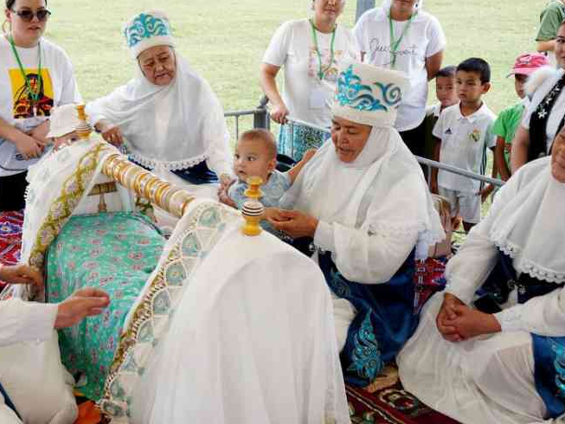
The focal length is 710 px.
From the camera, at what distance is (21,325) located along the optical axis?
2278 millimetres

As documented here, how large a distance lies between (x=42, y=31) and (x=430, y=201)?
2.83m

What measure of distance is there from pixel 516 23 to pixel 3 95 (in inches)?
410

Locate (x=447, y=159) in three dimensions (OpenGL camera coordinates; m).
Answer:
(1.24, 0.40, -5.60)

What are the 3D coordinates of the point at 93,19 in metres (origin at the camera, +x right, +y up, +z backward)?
(-3.00, 3.07, -11.01)

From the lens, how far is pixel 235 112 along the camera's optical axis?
5694 millimetres

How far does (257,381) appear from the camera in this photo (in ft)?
7.71

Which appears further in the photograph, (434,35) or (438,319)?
(434,35)

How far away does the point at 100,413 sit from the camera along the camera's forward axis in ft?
9.64

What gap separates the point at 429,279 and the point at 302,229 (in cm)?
177

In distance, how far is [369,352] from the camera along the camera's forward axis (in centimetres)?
348

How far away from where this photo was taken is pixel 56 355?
2.94 metres

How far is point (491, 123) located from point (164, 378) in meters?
3.91

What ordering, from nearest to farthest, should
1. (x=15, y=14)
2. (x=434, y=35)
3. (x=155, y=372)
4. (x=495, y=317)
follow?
(x=155, y=372)
(x=495, y=317)
(x=15, y=14)
(x=434, y=35)

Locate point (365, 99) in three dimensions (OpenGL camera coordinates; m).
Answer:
(0.37, 0.52, -3.32)

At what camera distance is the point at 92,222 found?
11.5ft

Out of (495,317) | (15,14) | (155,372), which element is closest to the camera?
(155,372)

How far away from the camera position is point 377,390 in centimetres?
348

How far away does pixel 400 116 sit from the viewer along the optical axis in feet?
18.8

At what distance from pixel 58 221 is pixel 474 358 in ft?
6.72

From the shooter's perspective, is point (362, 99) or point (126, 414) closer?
point (126, 414)

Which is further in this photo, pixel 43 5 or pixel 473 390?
pixel 43 5

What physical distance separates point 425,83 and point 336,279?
8.76ft
